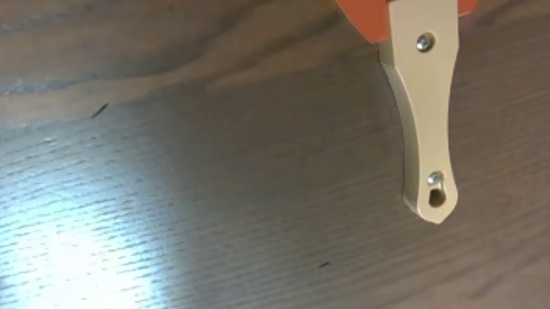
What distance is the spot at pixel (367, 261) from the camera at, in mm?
322
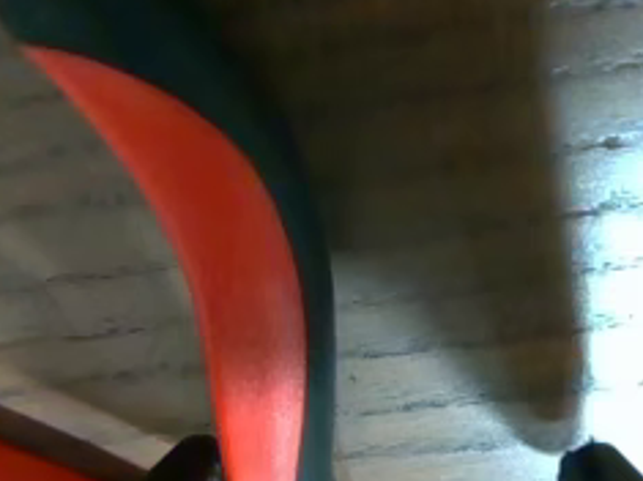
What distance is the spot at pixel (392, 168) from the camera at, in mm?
83
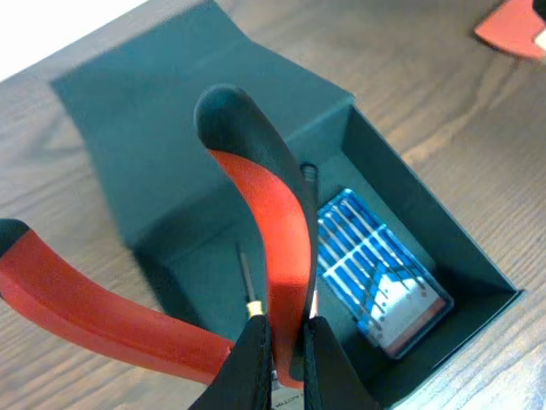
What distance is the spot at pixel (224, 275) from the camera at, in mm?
321
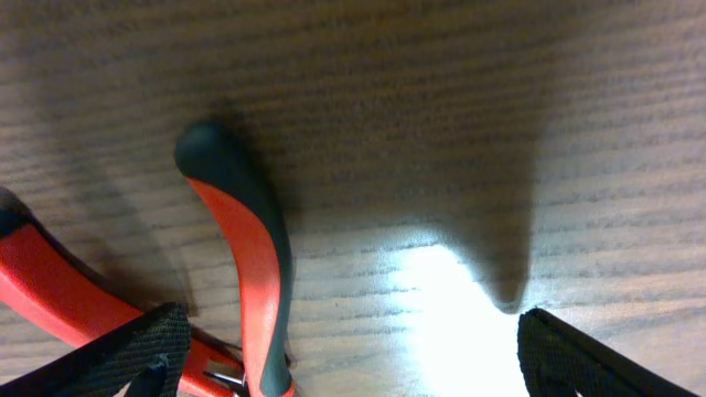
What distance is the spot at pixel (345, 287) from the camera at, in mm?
97
